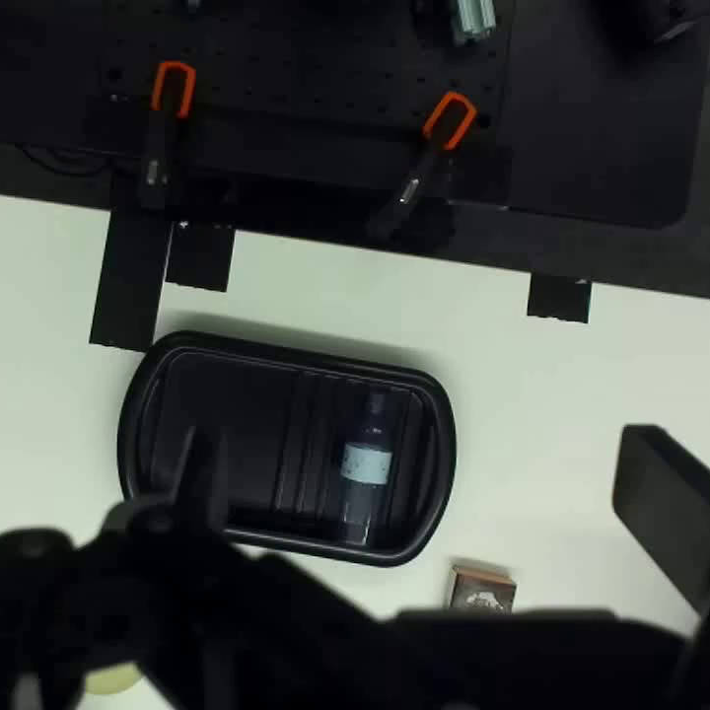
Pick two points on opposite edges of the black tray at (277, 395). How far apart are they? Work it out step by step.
Physical size ≈ 25.9 cm
Edge pixels: (121, 420), (452, 478)
Size in pixels = √((452 - 121)² + (478 - 420)²) = 336 px
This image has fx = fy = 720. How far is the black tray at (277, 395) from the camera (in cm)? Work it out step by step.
Depth = focal length × physical size / size in pixels = 720 × 25.9 / 336 = 55.5 cm
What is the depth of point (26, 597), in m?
0.097
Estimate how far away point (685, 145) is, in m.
0.583
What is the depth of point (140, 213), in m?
0.581
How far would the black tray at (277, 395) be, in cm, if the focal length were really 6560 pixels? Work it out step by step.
Depth = focal length × physical size / size in pixels = 6560 × 25.9 / 336 = 505.7 cm
